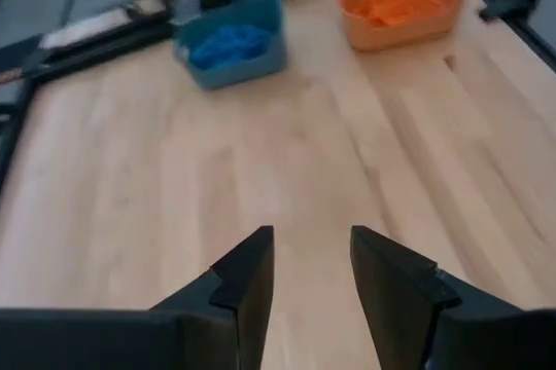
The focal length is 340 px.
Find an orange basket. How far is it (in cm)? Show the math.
Position in the image: (385, 24)
Endpoints: (344, 25), (454, 25)
Size in pixels = 454 − 344 = 110 px
Physical size ≈ 13.9 cm
Depth = focal length × physical size ÷ size in pixels = 340 × 13.9 ÷ 110 = 43.0 cm
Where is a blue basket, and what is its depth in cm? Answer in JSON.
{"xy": [241, 14], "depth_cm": 47.7}
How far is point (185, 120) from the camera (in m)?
0.46
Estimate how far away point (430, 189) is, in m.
0.32
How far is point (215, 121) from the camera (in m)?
0.44
